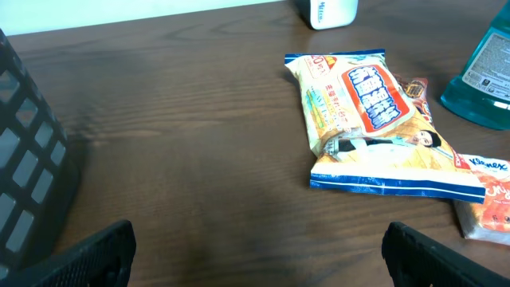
gap between jaw tips and the yellow snack bag @ (385, 155)? Reply in plain English.
About 6.1 inches straight-line.
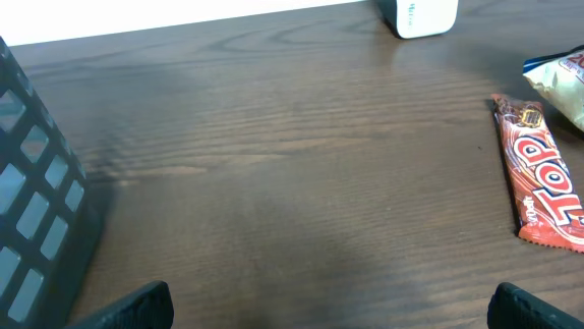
gap between jaw tips and the yellow snack bag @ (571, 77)? Reply in plain English.
About 12.8 inches straight-line.
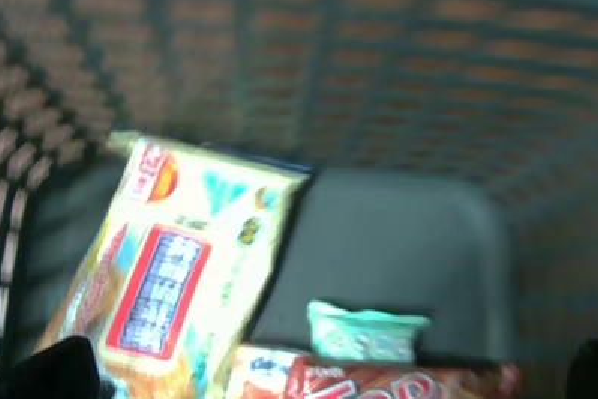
gap between jaw tips and the pale green packet? Reply in plain English.
About 10.4 inches straight-line.
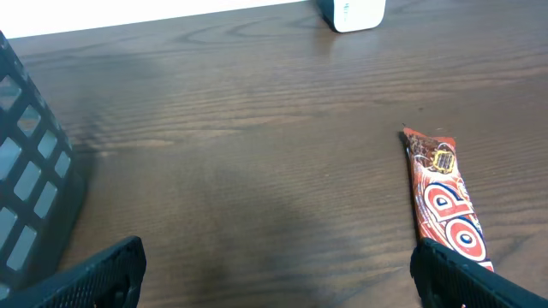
gap between jaw tips and the orange-red snack wrapper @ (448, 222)? Reply in plain English.
About 7.1 inches straight-line.
